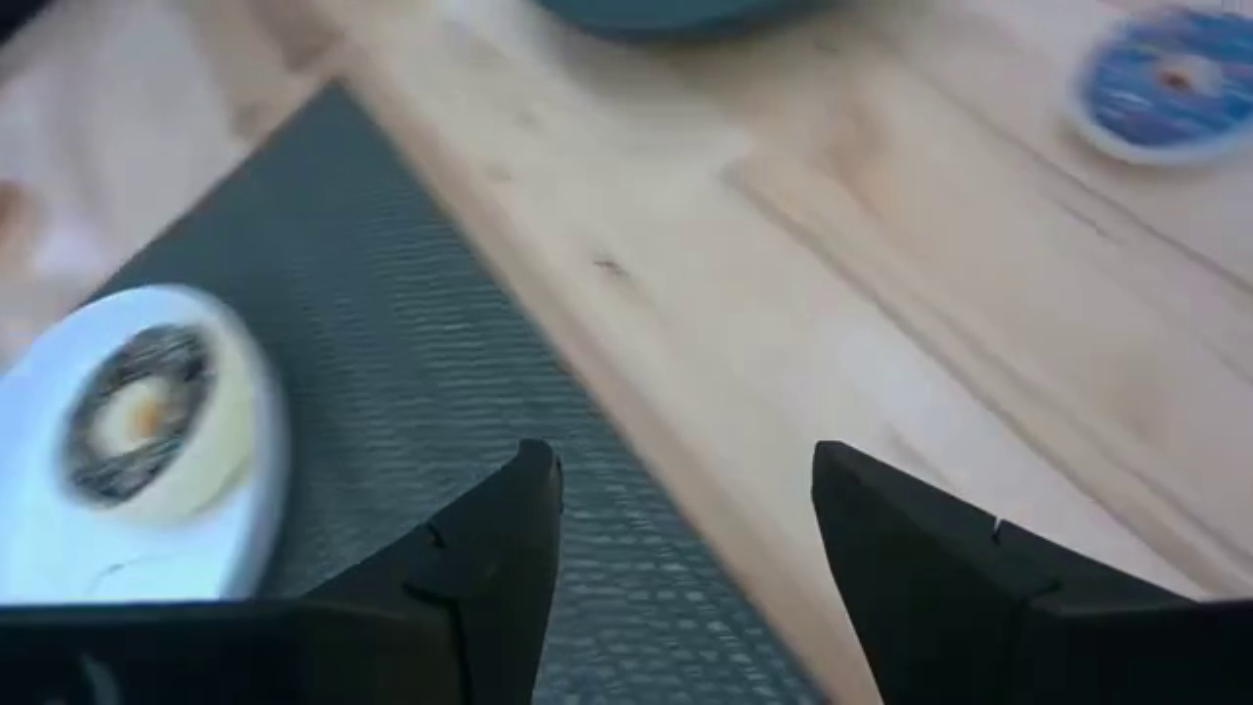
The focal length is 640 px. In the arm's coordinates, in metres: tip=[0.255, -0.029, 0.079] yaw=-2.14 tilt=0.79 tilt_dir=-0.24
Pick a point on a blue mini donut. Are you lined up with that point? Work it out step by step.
Blue mini donut: at (1163, 89)
Spot straight below the gripper: (762, 526)
Error right in the picture ≈ 0.125 m
Error up in the picture ≈ 0.116 m
Picture right, in the arm's axes = (cos(yaw), sin(yaw)) = (cos(-2.14), sin(-2.14)) = (-0.539, -0.842)
Picture up, in the arm's axes = (-sin(yaw), cos(yaw)) = (0.842, -0.539)
Move = error right × picture right + error up × picture up = 0.125 × (-0.539, -0.842) + 0.116 × (0.842, -0.539) = (0.030, -0.168) m
Goal = tip + move = (0.255, -0.029) + (0.030, -0.168) = (0.285, -0.197) m
Distance to move = √(0.030² + (-0.168)²) = 0.171 m
Lined up (within 0.02 m)? 0.171 ≥ 0.02, so no
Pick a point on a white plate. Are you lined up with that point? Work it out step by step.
White plate: at (81, 557)
Spot straight below the gripper: (762, 526)
Error right in the picture ≈ -0.287 m
Error up in the picture ≈ -0.003 m
Picture right, in the arm's axes = (cos(yaw), sin(yaw)) = (cos(-2.14), sin(-2.14)) = (-0.539, -0.842)
Picture up, in the arm's axes = (-sin(yaw), cos(yaw)) = (0.842, -0.539)
Move = error right × picture right + error up × picture up = -0.287 × (-0.539, -0.842) + (-0.003) × (0.842, -0.539) = (0.152, 0.243) m
Goal = tip + move = (0.255, -0.029) + (0.152, 0.243) = (0.407, 0.214) m
Distance to move = √(0.152² + 0.243²) = 0.287 m
Lined up (within 0.02 m)? 0.287 ≥ 0.02, so no
